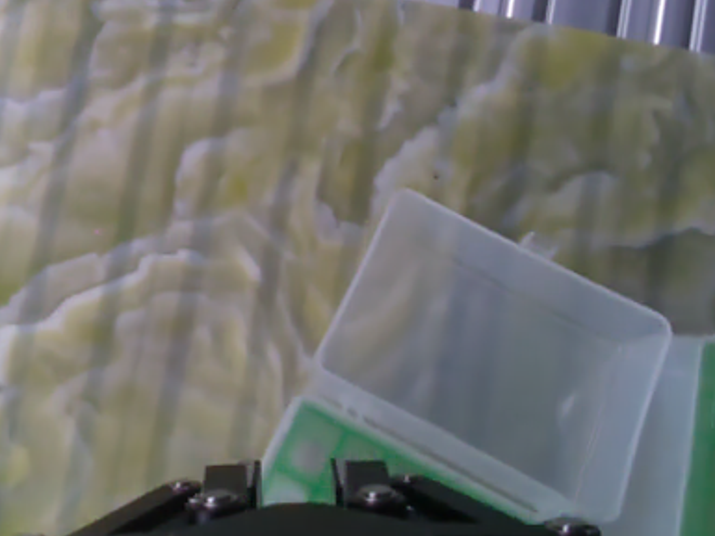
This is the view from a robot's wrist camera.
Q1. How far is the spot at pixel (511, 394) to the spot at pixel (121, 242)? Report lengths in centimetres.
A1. The real-world distance between the spot at pixel (511, 394) and the spot at pixel (121, 242) is approximately 21.9 centimetres.

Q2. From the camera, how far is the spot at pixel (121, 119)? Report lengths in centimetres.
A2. Looking through the camera, the spot at pixel (121, 119) is about 43.9 centimetres away.

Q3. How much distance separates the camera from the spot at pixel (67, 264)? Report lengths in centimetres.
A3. The spot at pixel (67, 264) sits 43.5 centimetres from the camera.

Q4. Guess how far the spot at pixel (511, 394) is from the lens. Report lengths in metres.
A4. Measured from the camera, the spot at pixel (511, 394) is 0.445 metres away.

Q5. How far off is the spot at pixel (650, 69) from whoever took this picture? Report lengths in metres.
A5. The spot at pixel (650, 69) lies at roughly 0.457 metres from the camera.

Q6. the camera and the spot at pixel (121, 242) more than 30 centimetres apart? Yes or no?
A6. Yes.

